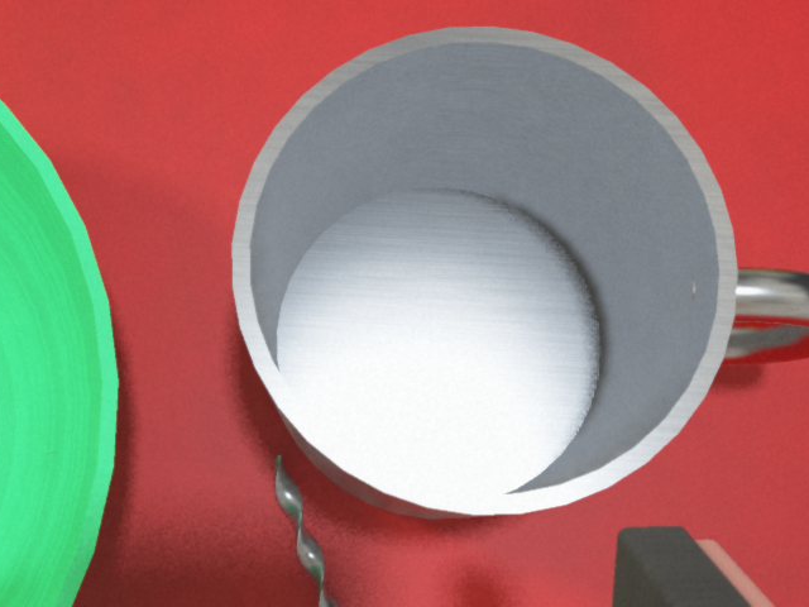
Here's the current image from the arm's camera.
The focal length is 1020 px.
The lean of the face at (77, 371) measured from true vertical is 33 degrees.
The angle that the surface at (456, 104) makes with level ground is 90 degrees.
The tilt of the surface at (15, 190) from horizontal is 63 degrees.
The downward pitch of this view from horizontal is 77 degrees.
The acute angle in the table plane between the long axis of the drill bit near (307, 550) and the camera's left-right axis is 68 degrees.
